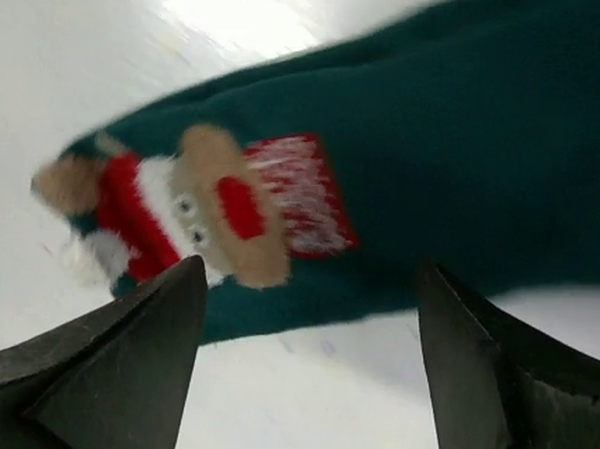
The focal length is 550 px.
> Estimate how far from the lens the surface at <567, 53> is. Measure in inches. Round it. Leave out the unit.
5
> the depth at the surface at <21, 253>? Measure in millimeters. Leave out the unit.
225
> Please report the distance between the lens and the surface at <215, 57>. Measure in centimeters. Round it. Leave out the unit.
16
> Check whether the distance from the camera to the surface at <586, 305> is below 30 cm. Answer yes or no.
yes
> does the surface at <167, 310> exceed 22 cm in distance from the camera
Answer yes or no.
no
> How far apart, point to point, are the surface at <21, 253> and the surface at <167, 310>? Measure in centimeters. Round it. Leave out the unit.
13
